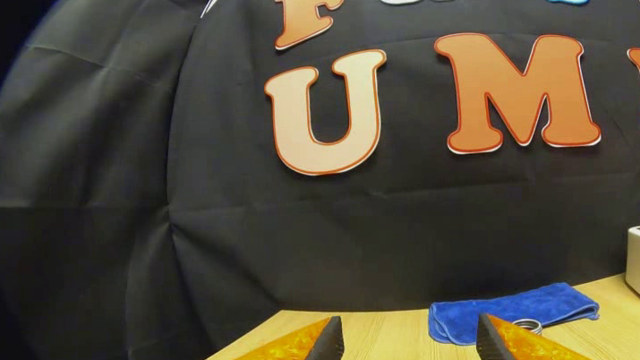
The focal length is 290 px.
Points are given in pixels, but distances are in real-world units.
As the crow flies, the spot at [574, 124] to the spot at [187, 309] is 112.2 cm.
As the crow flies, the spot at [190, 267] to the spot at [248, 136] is 43.8 cm.
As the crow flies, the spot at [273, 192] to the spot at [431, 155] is 36.4 cm.
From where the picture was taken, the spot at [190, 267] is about 73.1 cm away.
